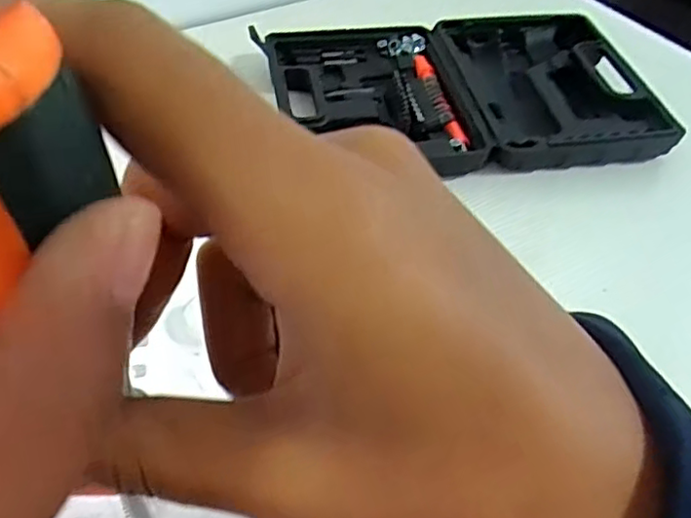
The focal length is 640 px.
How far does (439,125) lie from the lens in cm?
53.6

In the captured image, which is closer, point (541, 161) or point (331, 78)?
point (541, 161)

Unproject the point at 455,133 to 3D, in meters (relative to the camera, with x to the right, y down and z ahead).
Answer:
(0.094, -0.107, 0.549)

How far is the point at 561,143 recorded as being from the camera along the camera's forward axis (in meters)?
0.53

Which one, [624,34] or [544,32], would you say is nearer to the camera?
[544,32]

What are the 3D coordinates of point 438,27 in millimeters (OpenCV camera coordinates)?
(94, -235, 649)

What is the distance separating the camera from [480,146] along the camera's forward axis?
20.70 inches

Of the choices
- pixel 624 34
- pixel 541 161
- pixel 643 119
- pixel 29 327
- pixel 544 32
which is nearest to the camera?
pixel 29 327

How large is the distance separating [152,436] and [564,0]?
0.82 m

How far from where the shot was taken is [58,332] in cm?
7.0

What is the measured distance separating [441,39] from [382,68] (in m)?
0.07

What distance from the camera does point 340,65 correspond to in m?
0.62

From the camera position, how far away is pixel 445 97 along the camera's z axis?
22.84 inches

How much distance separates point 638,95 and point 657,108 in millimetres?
27

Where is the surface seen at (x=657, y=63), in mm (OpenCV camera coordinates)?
(347, -218, 715)

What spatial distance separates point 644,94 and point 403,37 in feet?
0.77

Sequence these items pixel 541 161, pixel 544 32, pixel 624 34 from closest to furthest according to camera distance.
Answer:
pixel 541 161
pixel 544 32
pixel 624 34

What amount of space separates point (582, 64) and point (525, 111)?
0.09m

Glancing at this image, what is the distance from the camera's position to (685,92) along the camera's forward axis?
67.5cm

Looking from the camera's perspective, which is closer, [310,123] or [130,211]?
[130,211]

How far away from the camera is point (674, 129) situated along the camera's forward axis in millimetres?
556

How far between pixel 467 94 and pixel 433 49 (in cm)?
8.7

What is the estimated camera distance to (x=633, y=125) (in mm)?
578
